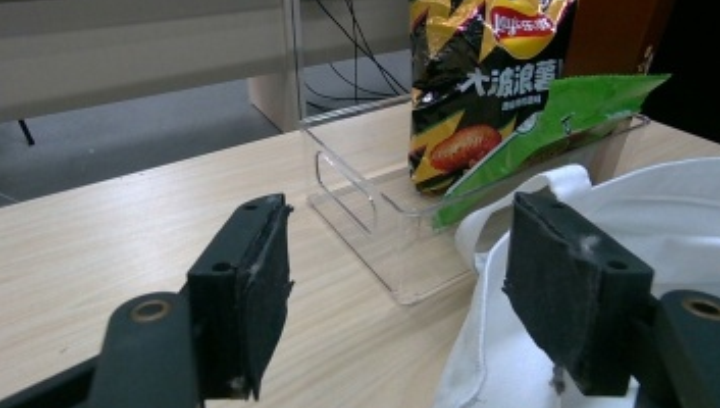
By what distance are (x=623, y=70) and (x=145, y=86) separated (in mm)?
1464

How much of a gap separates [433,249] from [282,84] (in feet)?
5.324

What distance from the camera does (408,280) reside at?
0.297 metres

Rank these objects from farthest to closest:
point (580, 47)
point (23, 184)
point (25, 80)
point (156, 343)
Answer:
point (23, 184) → point (25, 80) → point (580, 47) → point (156, 343)

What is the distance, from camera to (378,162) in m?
0.437

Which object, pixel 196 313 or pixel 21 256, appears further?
pixel 21 256

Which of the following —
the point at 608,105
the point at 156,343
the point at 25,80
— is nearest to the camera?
the point at 156,343

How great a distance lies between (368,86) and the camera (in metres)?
2.225

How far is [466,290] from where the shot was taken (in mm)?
316

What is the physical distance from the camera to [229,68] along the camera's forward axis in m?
1.555

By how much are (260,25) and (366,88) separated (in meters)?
0.792

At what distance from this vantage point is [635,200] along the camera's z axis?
24.2 cm

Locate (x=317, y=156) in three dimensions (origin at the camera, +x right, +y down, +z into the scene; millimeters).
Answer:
(-33, -37, 346)

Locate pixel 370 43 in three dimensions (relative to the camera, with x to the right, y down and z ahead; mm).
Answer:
(41, -647, 1774)

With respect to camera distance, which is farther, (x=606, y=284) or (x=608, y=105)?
(x=608, y=105)

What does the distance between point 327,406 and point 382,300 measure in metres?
0.084

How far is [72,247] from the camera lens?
0.352 m

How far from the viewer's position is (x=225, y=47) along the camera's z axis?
1.514 meters

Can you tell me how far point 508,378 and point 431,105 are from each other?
239mm

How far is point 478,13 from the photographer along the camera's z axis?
315 millimetres

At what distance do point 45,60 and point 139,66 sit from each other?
0.246 metres

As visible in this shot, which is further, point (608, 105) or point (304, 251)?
point (304, 251)

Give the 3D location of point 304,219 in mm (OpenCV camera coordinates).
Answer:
(-47, 13, 383)
